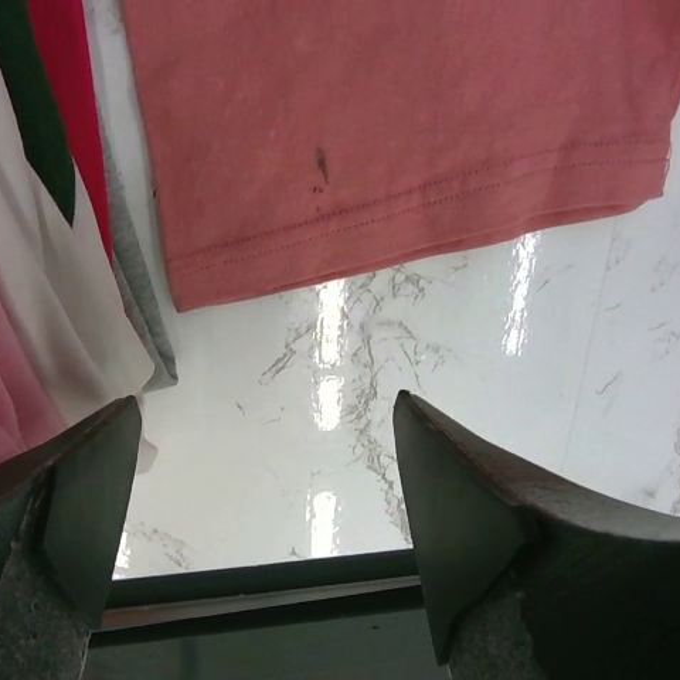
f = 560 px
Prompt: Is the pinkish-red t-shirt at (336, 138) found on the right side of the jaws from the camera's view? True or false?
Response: true

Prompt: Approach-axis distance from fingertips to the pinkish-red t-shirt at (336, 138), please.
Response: approximately 9.1cm

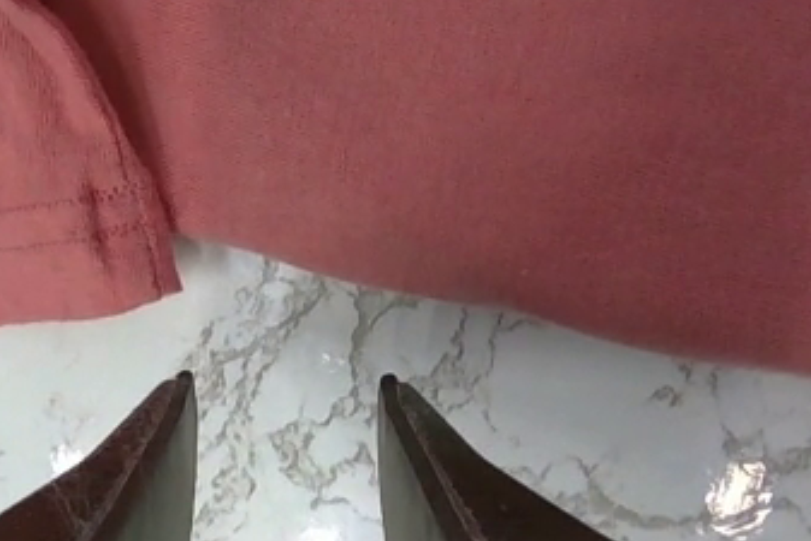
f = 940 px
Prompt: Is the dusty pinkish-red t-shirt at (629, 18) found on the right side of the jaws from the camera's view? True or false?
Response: true

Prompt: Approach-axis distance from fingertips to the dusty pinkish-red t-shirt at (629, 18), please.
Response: approximately 2.7cm

